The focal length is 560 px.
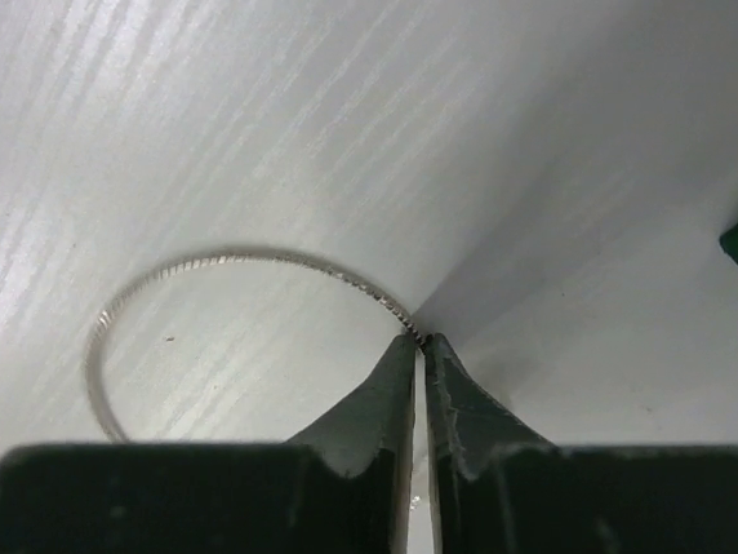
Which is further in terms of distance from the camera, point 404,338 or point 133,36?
point 404,338

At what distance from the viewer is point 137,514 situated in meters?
0.033

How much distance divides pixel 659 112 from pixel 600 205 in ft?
0.077

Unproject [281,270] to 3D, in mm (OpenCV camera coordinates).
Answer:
(-21, -2, 142)

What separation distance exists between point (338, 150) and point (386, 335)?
0.170ft

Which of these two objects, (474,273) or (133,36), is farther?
(474,273)

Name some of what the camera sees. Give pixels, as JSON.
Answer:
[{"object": "ring", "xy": [256, 255]}]

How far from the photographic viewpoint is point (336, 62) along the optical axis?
115mm

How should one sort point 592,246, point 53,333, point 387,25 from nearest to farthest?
point 387,25 → point 592,246 → point 53,333

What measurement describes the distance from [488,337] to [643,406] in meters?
0.054

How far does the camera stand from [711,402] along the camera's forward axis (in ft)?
0.508

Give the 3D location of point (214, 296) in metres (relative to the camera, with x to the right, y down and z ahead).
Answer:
(-0.039, 0.005, 0.147)

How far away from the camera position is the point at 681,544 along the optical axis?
0.094ft

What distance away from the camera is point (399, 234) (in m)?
0.134

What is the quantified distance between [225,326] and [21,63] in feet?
0.237

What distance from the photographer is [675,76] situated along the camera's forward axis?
0.110 m

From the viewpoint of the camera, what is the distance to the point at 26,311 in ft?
0.505

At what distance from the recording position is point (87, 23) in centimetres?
11.5
